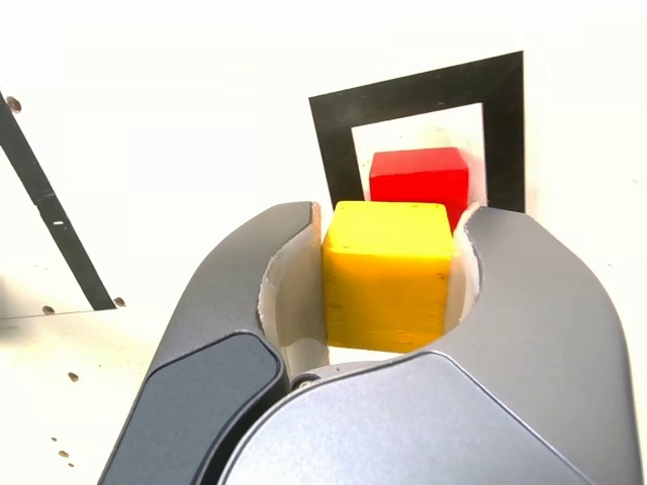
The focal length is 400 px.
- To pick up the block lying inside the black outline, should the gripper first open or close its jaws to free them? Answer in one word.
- Open
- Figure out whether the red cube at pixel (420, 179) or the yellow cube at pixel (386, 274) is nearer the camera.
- That's the yellow cube.
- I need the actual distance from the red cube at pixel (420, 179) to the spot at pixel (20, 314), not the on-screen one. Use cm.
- 31.5 centimeters
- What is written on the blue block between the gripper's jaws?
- The block between the jaws is yellow, not blue, and no writing is visible on it.
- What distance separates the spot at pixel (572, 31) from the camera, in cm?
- Approximately 16.4 centimeters.
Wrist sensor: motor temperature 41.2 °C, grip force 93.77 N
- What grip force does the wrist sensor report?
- The reported grip force is 93.77 N.
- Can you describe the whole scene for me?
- A grey gripper reaches over a bright white surface and has a yellow block between its jaws. Just beyond it, a red block sits inside a black square outline. Another dark strip runs along the left side, and a few small brown marks dot the surface.
